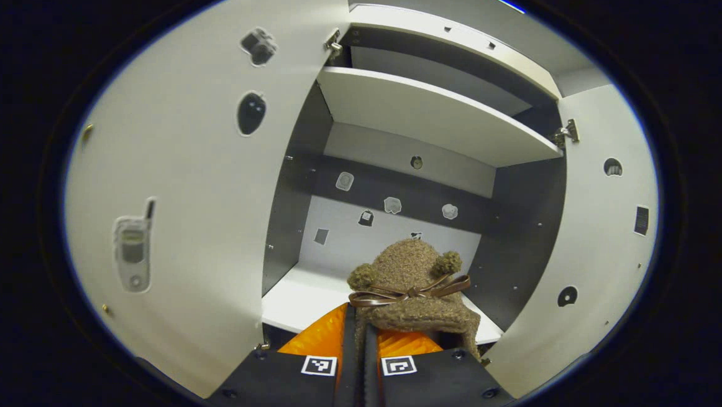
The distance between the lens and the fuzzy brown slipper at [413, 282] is 0.12 metres.
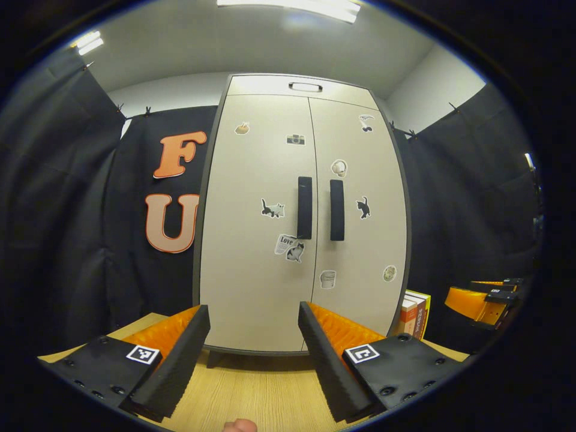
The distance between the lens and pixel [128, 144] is 0.79 metres.
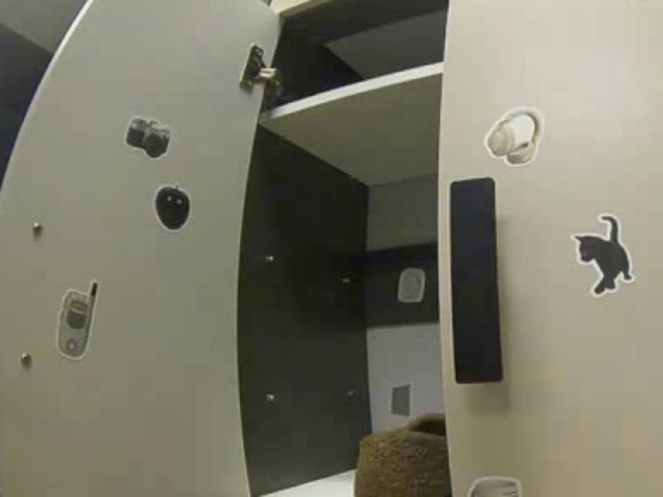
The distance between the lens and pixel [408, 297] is 0.78 metres.
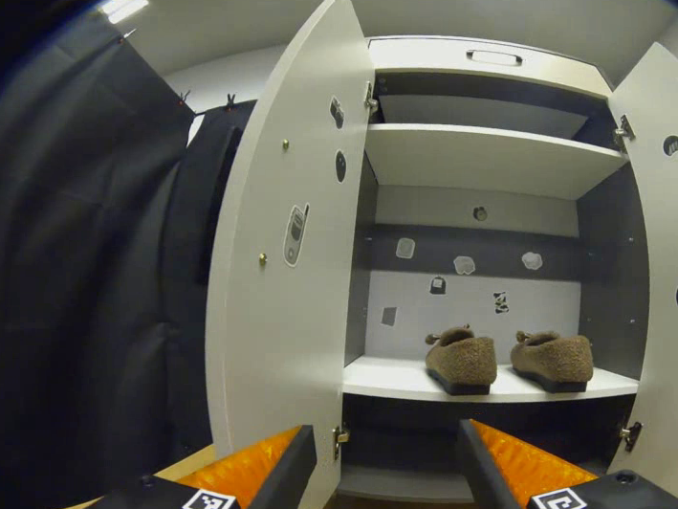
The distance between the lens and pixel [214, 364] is 0.16 metres.
